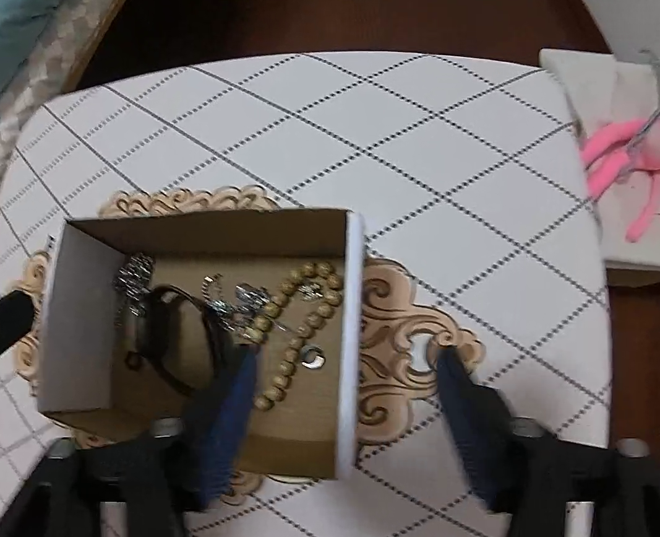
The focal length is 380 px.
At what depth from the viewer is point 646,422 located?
0.537m

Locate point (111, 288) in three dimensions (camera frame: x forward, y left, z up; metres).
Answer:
(0.237, 0.154, -0.015)

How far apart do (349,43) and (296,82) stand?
2.303 feet

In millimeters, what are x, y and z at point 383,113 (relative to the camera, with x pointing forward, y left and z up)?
(263, -39, 114)

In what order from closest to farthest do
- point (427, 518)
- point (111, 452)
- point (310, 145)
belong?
point (111, 452), point (427, 518), point (310, 145)

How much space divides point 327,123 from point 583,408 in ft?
0.879

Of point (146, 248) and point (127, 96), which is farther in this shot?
point (127, 96)

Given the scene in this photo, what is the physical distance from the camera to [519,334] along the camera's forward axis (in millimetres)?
214

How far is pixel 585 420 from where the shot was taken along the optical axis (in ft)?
0.635

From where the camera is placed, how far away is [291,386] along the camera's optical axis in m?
0.221

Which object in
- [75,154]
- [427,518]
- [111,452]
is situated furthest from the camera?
[75,154]

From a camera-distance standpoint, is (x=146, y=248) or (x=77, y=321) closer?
(x=77, y=321)

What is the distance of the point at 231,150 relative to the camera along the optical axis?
0.269 metres

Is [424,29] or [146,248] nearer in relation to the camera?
[146,248]

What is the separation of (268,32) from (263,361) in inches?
37.76

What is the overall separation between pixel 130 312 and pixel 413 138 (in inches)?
9.27

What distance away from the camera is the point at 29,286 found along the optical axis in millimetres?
264

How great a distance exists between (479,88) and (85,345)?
34.2 centimetres

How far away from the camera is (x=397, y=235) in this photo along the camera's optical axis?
0.239 meters

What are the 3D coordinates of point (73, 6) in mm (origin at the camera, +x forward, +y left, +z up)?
(384, 405, 397)

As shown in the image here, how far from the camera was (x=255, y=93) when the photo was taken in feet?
0.920

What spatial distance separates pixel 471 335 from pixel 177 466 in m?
0.190

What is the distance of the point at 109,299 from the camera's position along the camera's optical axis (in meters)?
0.236
